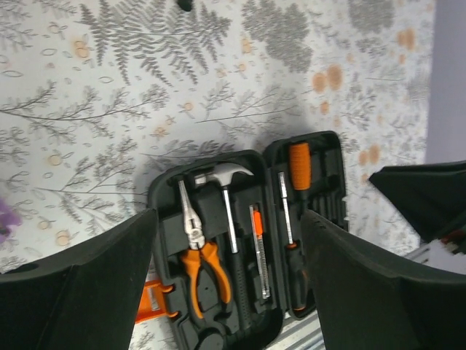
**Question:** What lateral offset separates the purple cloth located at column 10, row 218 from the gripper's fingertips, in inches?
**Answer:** Should be 6.5 inches to the left.

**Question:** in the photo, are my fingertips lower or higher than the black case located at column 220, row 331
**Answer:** The fingertips are higher in the photo.

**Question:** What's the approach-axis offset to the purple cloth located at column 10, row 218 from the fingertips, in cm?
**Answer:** Close to 3.1 centimeters.

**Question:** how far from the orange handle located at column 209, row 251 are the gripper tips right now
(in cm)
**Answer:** 16.5 centimeters in a straight line.

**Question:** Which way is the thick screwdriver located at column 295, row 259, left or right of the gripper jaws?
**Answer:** Right, no doubt.

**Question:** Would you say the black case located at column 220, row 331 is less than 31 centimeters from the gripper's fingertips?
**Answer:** Yes.

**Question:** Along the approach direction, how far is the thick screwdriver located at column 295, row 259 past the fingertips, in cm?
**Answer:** Something like 7.9 centimeters.

